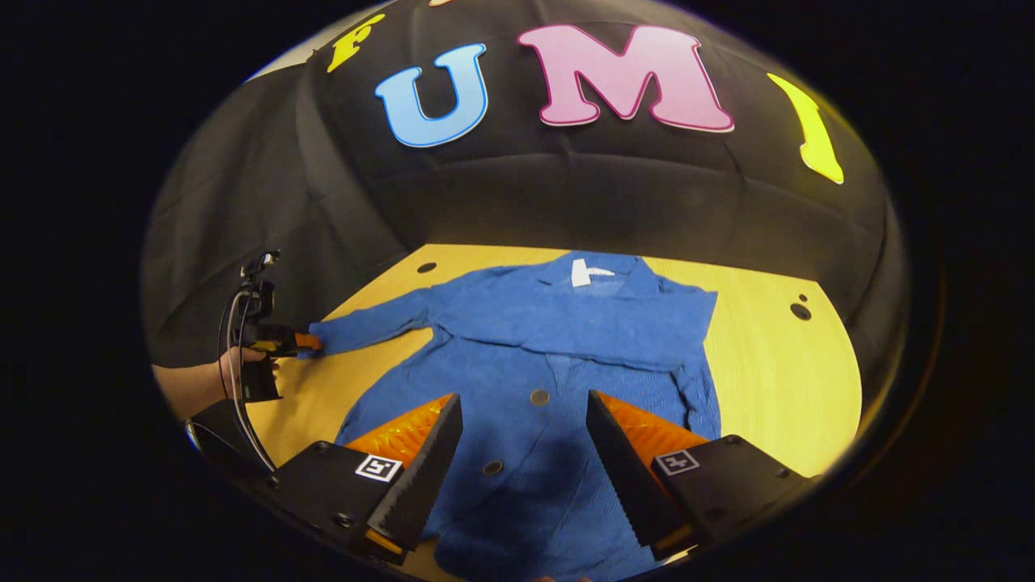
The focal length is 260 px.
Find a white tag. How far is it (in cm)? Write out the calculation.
Pixel: (580, 273)
Edge pixels: (572, 272), (613, 272)
Span in the image = 613 - 572 = 41 px
Real span: about 8.1 cm
Depth = focal length * real span / span in the image = 260 * 8.1 / 41 = 51.4 cm
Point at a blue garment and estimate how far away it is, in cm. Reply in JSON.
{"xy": [534, 332], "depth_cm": 35.5}
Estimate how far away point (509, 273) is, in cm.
52.4
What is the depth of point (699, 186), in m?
0.352
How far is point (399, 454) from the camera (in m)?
0.075
